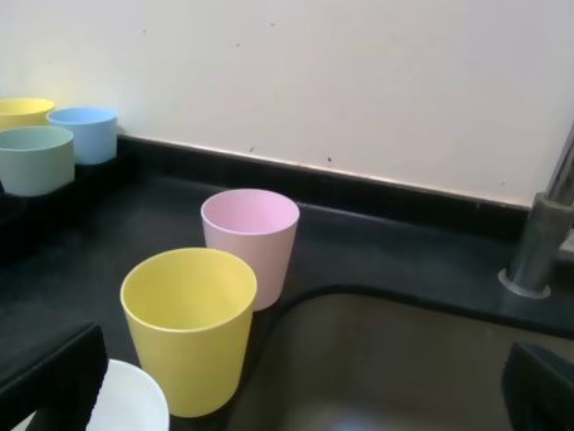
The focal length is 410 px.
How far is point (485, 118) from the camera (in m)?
0.45
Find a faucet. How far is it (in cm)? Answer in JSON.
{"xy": [553, 241], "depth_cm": 36.4}
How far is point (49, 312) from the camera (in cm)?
31.5
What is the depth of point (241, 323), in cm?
23.0
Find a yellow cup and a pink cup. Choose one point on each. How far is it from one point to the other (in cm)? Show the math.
Yellow cup: pixel (187, 293), depth ≈ 27.2 cm
Pink cup: pixel (249, 216), depth ≈ 35.6 cm
Difference across the image ≈ 5.7 cm
Depth difference = 35.6 - 27.2 = 8.4 cm
Total distance = √(difference across the image² + depth difference²) = √(5.7² + 8.4²) = 10.2 cm
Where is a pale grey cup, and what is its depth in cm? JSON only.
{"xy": [32, 152], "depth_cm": 38.3}
